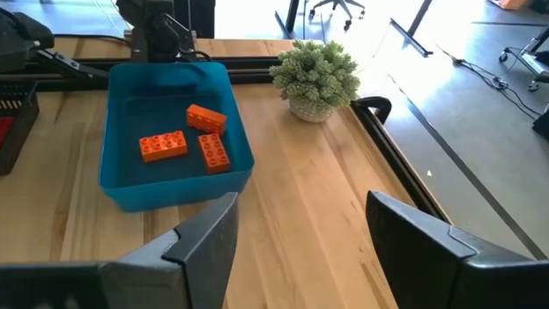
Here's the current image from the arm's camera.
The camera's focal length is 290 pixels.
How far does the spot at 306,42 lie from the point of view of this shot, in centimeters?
approx. 47.9 cm
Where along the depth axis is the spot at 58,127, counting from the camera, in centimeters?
approx. 45.1 cm
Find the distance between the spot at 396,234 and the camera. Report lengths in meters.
approx. 0.083 m
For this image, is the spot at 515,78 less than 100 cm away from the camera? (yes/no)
no
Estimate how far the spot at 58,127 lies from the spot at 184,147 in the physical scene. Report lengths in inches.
approx. 8.1 in
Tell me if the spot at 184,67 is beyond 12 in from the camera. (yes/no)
yes
